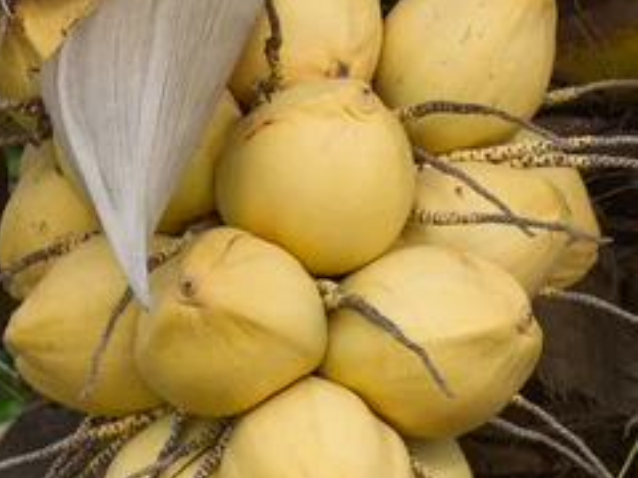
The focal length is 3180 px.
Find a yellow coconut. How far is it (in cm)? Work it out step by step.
Pixel: (445, 327)
Edge pixels: (328, 338), (540, 343)
Size in the image = √((540 − 328)² + (343 − 338)²) = 212 px
Actual size ≈ 19.9 cm
Depth = focal length × actual size ÷ size in the image = 3180 × 19.9 ÷ 212 = 298.5 cm
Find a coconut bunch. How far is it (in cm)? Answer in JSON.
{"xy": [317, 290], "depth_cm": 297.4}
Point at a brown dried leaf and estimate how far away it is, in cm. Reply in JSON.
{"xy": [155, 75], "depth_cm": 291.7}
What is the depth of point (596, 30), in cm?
349.2
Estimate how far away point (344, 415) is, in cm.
292.0
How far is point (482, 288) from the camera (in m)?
2.996
